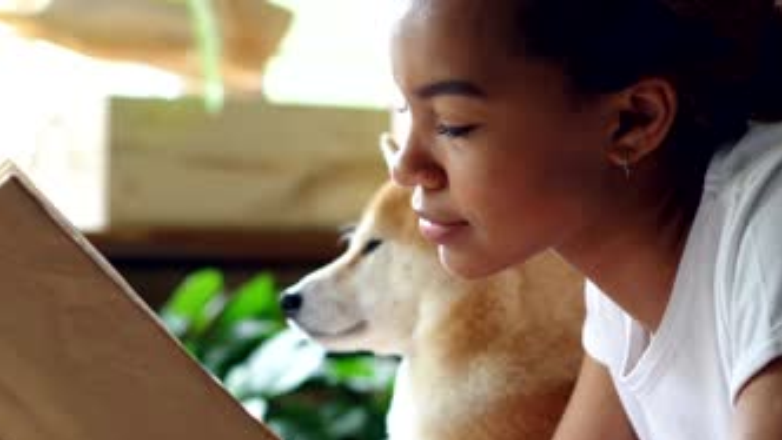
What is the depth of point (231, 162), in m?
3.320
